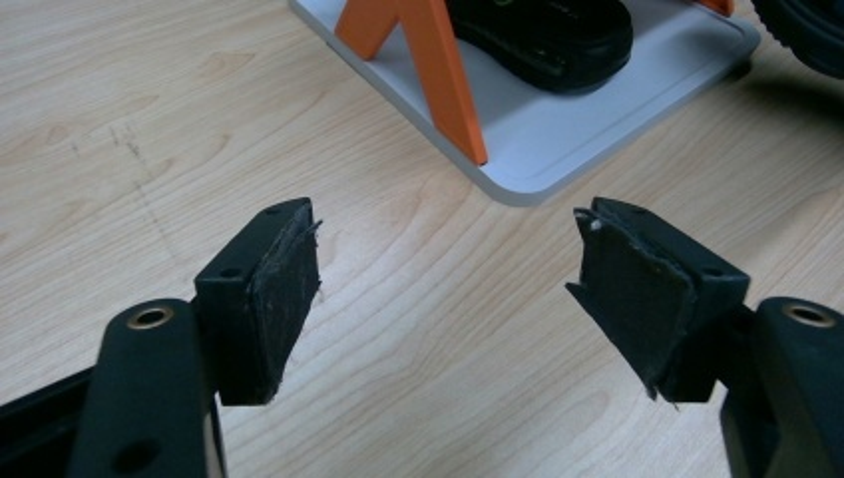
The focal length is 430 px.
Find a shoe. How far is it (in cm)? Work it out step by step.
Position in the image: (558, 40)
Edge pixels: (476, 46), (630, 46)
Span in pixels = 630 - 476 = 154 px
Actual span ~ 9.2 cm
Distance from the camera = focal length * actual span / span in pixels = 430 * 9.2 / 154 = 25.7 cm
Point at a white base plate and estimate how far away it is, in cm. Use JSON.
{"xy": [550, 132], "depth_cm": 24.5}
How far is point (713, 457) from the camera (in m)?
0.165
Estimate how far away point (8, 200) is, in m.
0.223
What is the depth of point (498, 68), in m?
0.274
